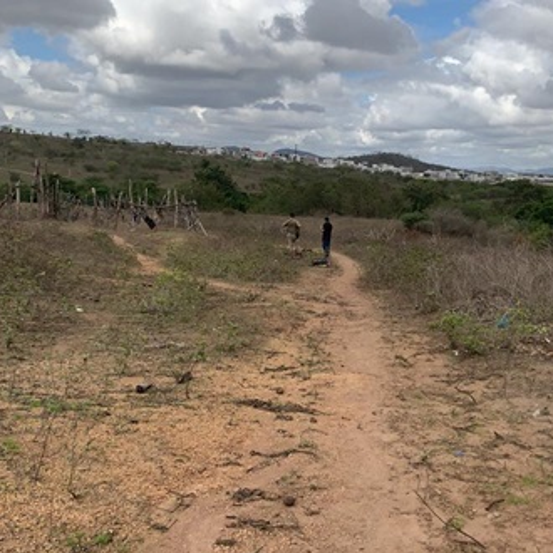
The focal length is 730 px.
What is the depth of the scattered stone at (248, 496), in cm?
452.0
